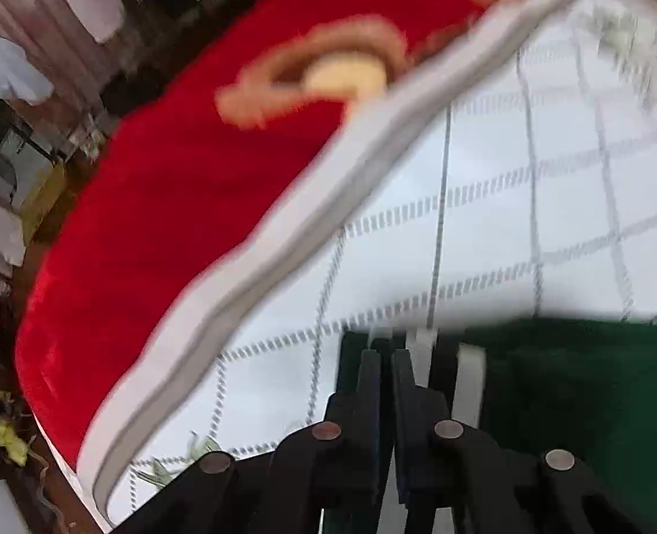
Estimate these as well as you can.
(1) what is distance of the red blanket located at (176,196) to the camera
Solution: Roughly 24.8 cm from the viewpoint.
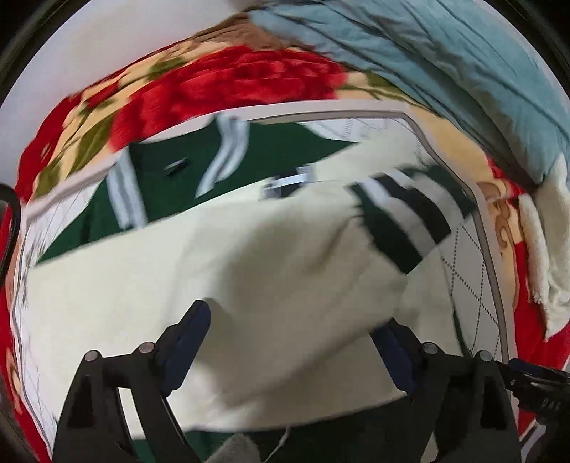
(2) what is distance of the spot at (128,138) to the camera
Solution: Roughly 28.7 cm from the viewpoint.
